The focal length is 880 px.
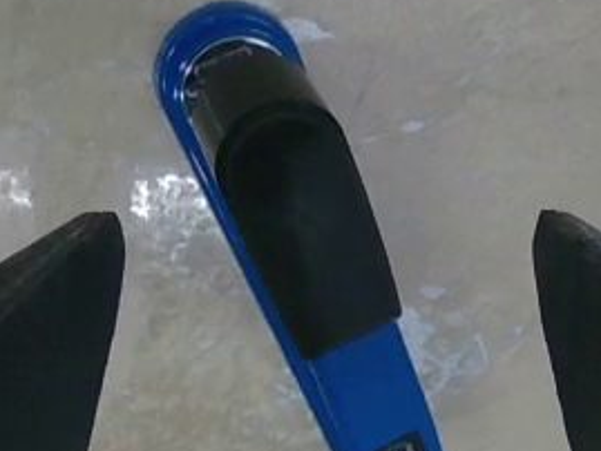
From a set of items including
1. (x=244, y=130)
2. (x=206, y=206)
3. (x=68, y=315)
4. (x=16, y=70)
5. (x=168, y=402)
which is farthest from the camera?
(x=168, y=402)

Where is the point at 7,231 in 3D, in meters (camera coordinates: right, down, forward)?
(-0.074, 0.001, 0.226)

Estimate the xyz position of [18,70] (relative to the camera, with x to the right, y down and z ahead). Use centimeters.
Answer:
(-6.8, -3.8, 21.1)

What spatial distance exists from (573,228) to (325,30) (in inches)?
4.45

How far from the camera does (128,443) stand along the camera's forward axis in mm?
260

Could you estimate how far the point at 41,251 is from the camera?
0.406 feet

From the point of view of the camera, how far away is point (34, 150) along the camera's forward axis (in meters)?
0.220

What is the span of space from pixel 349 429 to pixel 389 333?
0.094 feet

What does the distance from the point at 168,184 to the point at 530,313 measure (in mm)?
123

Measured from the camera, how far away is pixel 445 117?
0.801 ft

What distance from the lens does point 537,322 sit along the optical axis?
0.921ft

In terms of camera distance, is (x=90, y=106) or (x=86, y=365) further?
(x=90, y=106)

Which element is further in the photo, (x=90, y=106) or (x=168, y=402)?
(x=168, y=402)

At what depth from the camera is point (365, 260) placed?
0.190 meters

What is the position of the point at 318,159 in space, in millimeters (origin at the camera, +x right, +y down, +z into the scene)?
(4, -13, 174)

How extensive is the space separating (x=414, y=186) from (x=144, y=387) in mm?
95

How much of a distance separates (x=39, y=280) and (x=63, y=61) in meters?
0.114

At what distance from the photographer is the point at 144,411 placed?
25.8 cm

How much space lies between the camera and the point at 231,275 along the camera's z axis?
9.73 inches

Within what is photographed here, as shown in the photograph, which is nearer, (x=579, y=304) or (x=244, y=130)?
(x=579, y=304)

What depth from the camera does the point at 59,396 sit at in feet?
0.395

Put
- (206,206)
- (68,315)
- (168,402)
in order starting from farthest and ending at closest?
(168,402) → (206,206) → (68,315)
